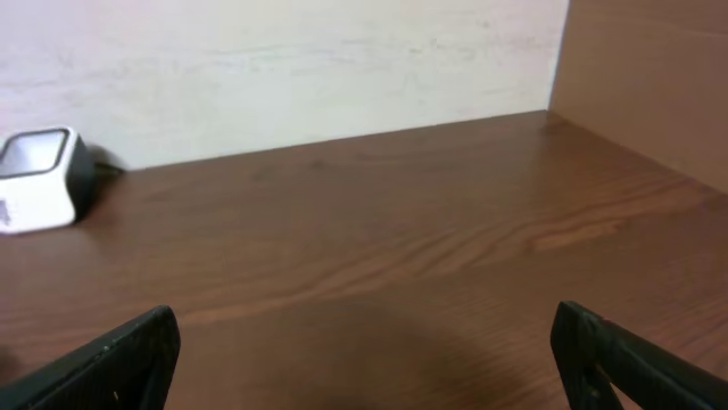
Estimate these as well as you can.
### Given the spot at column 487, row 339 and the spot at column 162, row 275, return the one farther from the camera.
spot at column 162, row 275

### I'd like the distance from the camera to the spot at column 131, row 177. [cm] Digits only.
54.2

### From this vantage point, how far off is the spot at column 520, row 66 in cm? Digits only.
62.8

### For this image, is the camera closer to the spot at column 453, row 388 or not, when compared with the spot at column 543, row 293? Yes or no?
Yes.

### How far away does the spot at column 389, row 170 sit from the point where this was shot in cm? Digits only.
52.2

